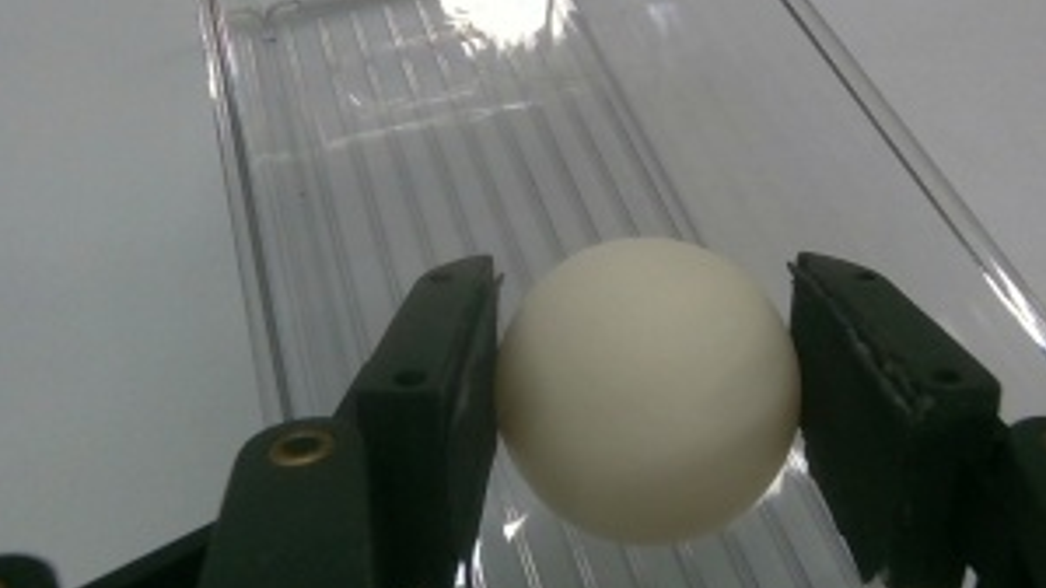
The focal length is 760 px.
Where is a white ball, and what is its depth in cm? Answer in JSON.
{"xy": [645, 351], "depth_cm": 8.3}
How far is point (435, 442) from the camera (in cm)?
7.3
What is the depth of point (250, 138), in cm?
19.6
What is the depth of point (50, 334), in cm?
16.5
